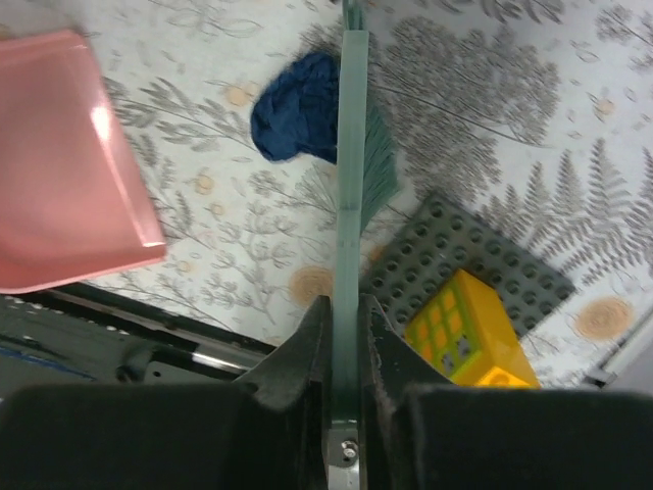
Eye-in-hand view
Question: If you stretched a string from the point at [510, 138] straight to the point at [58, 366], how long would it be?
Answer: 393 millimeters.

Question: distance from camera to the point at [294, 344]?
Answer: 100 millimeters.

Question: From where this photo was taken, how far away is the point at [510, 138]?
Answer: 260 millimeters.

Question: Depth to the point at [58, 366], please.
Answer: 378 millimeters.

Question: Given 180 millimeters, is the point at [284, 379] nearer the camera than that?
Answer: Yes.

